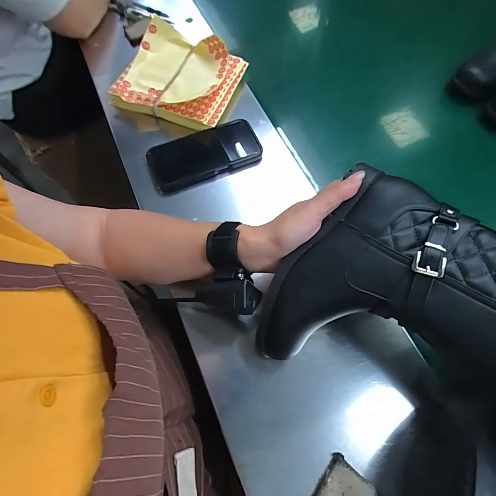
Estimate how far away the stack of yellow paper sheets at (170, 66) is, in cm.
51.3
